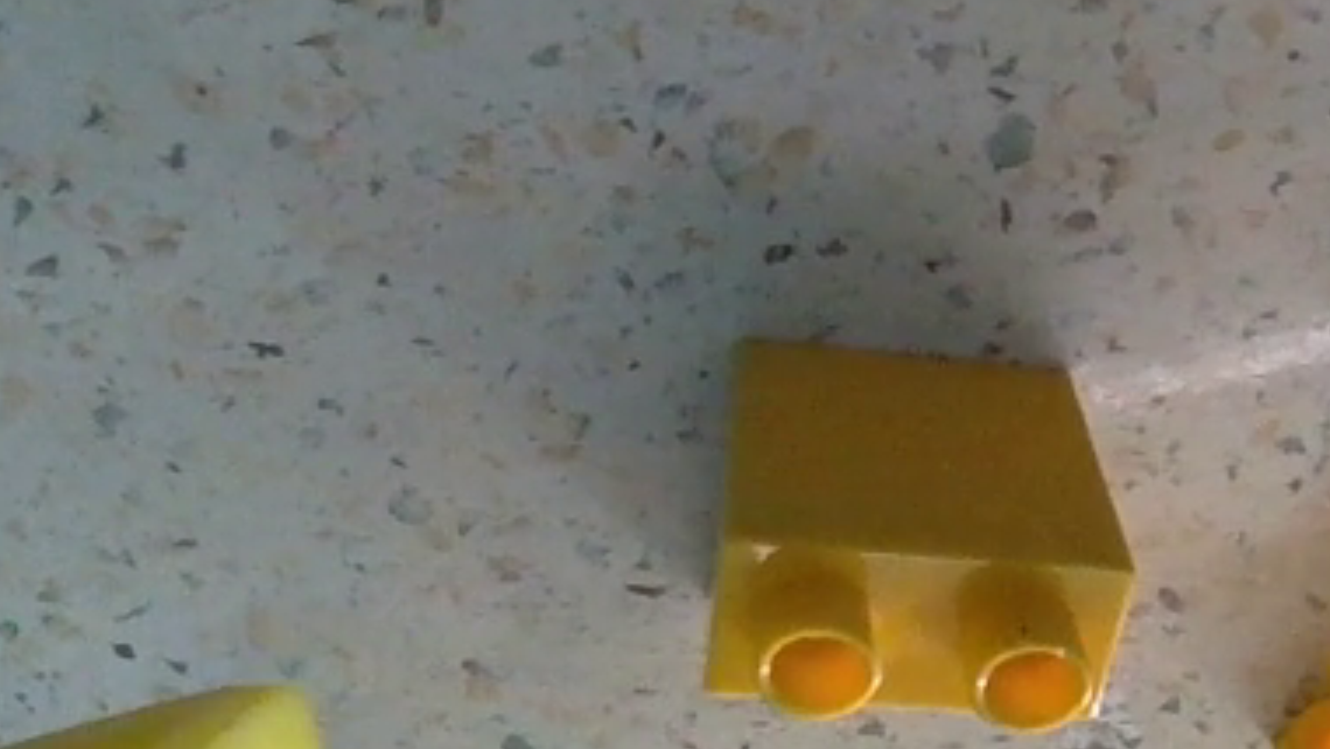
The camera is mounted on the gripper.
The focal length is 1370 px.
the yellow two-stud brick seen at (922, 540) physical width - 3.2 centimeters.
